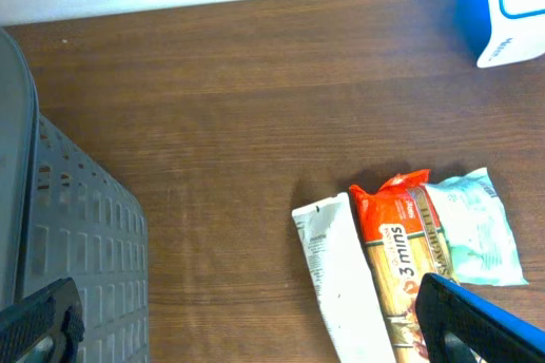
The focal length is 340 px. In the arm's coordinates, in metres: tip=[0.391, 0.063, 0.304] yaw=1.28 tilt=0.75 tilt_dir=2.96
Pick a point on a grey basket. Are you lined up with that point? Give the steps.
Grey basket: pixel (28, 220)
Where the gripper would land if it went straight down: (278, 280)
Offset right in the picture ≈ -0.101 m
Offset up in the picture ≈ 0.028 m
Picture right, in the arm's axes = (cos(yaw), sin(yaw)) = (cos(1.28), sin(1.28)) = (0.287, 0.958)
Picture up, in the arm's axes = (-sin(yaw), cos(yaw)) = (-0.958, 0.287)
Move = offset right * picture right + offset up * picture up = -0.101 * (0.287, 0.958) + 0.028 * (-0.958, 0.287) = (-0.056, -0.089) m
Goal = tip + move = (0.391, 0.063) + (-0.056, -0.089) = (0.335, -0.026) m
Distance to move = sqrt((-0.056)^2 + (-0.089)^2) = 0.105 m
Lined up (within 0.02 m)? 0.105 >= 0.02, so no
